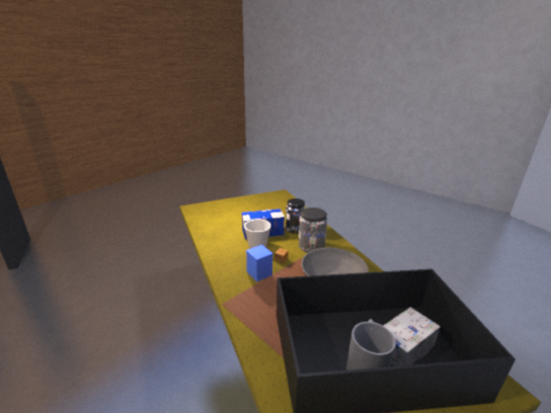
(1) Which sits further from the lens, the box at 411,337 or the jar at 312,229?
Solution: The more distant is the jar.
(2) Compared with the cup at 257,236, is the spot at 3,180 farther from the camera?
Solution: yes
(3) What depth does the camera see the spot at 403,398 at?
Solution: The camera is 23.1 inches from the spot at 403,398.
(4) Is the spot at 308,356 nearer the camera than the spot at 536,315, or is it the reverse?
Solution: The spot at 308,356 is closer.
